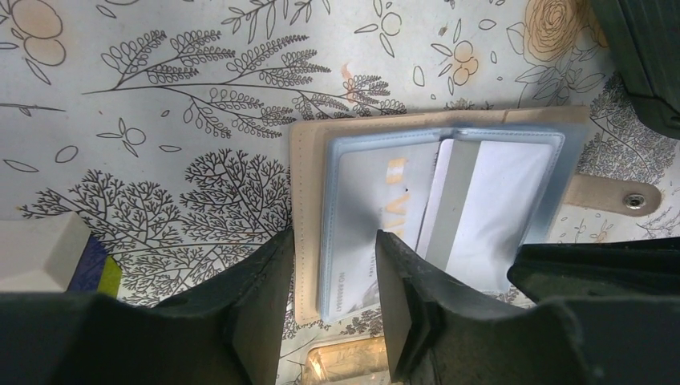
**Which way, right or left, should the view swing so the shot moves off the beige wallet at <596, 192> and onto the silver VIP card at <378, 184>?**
Left

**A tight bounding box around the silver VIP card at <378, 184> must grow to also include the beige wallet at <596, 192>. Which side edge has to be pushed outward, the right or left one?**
Right

